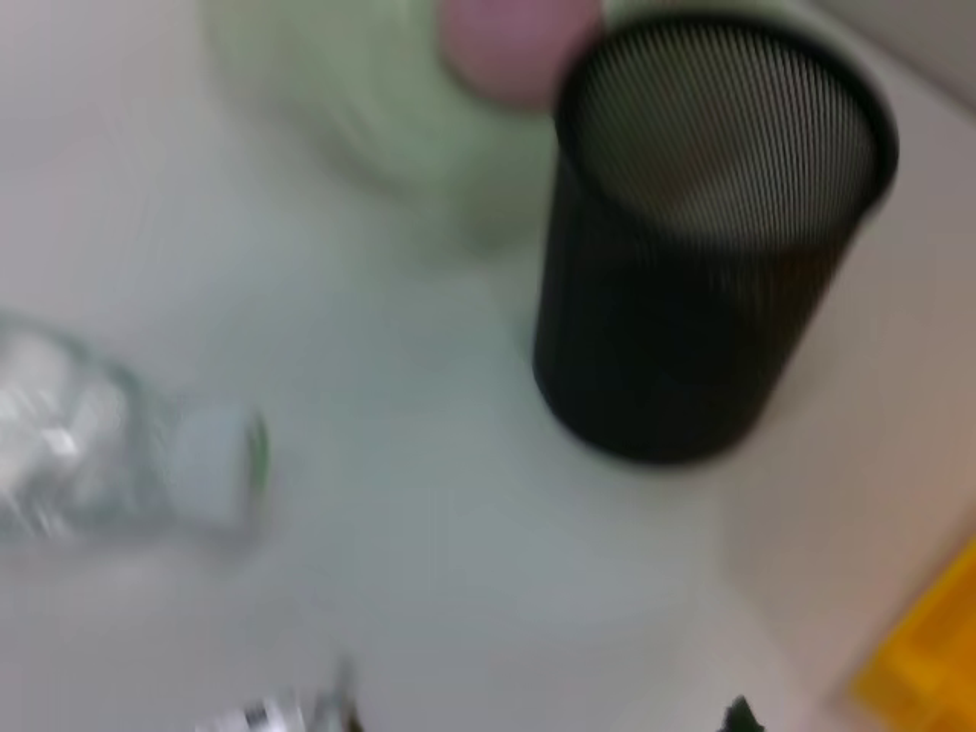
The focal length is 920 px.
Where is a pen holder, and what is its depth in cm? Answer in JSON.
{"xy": [709, 290], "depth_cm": 22.6}
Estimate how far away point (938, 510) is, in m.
0.300
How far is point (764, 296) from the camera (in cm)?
22.9
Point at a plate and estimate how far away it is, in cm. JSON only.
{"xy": [351, 113], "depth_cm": 38.2}
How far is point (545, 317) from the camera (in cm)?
28.5
